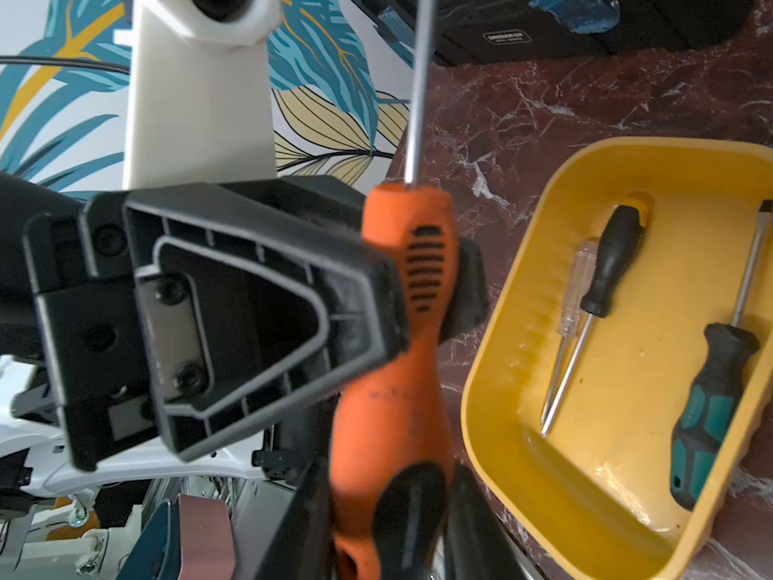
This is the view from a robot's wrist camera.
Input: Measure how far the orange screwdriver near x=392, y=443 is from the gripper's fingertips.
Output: 2.7 centimeters
